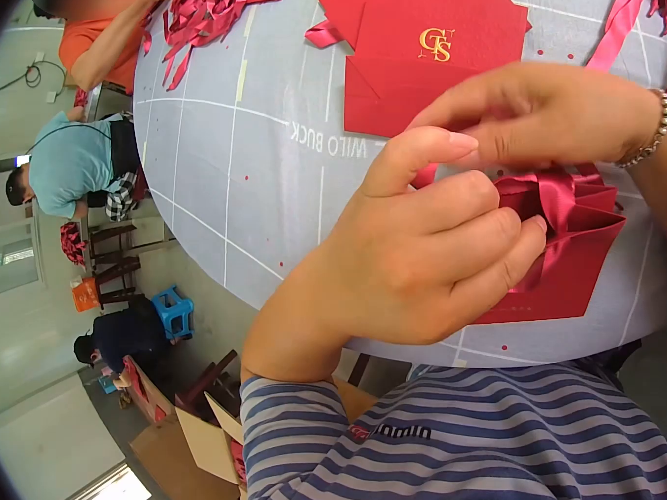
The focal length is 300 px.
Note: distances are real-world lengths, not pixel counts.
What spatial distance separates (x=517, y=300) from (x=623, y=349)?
327 millimetres

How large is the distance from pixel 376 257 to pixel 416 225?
0.067 ft

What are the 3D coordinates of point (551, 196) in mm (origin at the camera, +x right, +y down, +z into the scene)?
(109, -29, 122)

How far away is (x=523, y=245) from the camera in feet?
0.371

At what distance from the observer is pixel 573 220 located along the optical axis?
118mm

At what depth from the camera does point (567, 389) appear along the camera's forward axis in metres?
0.176

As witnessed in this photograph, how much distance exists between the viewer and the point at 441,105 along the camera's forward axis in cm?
15.8

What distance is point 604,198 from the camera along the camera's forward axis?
0.108 metres

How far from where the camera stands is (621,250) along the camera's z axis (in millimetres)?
161

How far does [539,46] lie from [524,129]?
15.2cm

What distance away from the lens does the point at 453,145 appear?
0.101 metres

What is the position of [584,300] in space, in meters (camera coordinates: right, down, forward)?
(0.191, 0.041, 0.171)

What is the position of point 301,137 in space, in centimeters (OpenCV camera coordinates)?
(-3.7, -11.4, 29.6)

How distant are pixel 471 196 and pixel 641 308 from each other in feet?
0.756

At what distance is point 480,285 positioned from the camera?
4.37 inches

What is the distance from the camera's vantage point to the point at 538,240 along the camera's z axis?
0.378 feet
